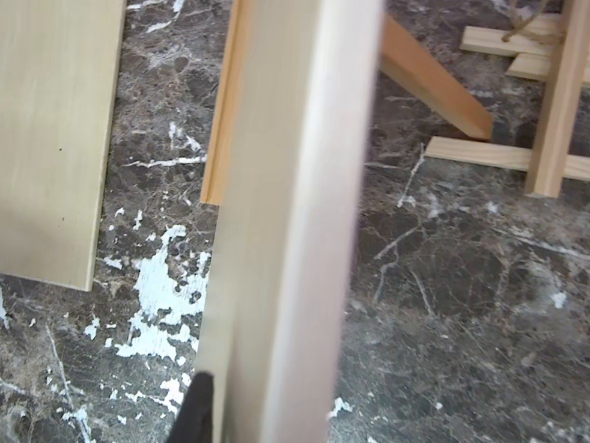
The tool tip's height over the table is 11 inches.
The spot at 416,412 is 0 inches above the table.
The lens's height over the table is 15 inches.
